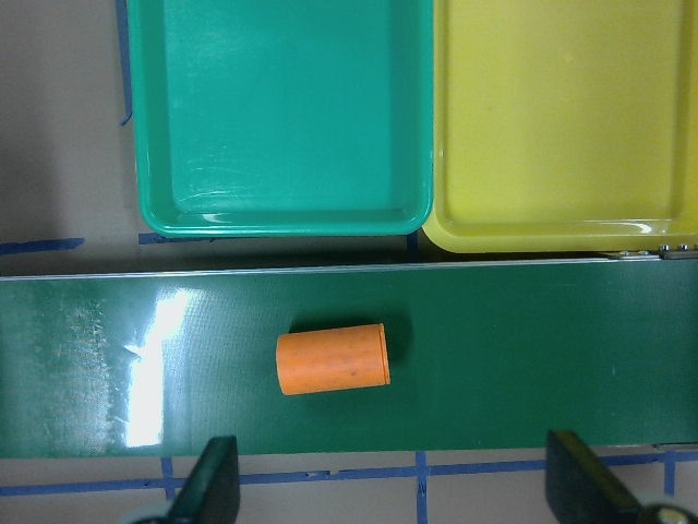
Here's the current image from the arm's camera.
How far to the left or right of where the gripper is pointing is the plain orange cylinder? left 0.7 inches
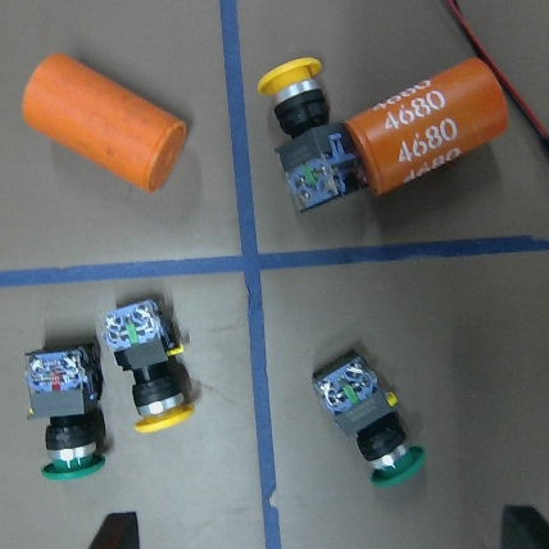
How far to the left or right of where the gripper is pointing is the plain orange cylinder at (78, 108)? left 4.6 inches
